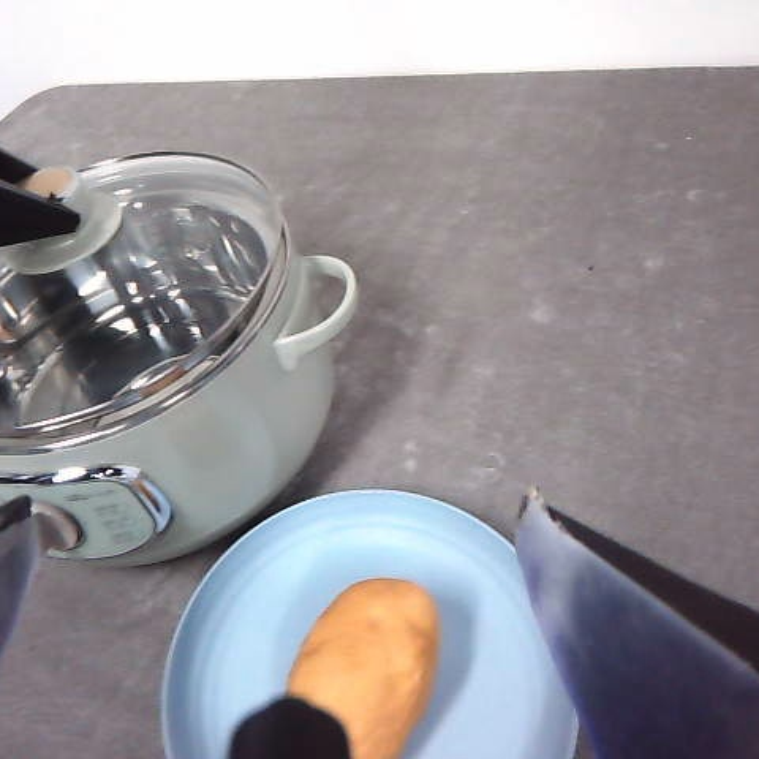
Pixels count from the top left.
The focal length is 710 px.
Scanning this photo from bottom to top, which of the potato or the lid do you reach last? the lid
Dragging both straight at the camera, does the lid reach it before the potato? no
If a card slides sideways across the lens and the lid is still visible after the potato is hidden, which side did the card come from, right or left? right
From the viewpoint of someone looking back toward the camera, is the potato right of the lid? no
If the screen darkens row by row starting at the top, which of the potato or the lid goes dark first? the lid
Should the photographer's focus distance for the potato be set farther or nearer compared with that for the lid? nearer
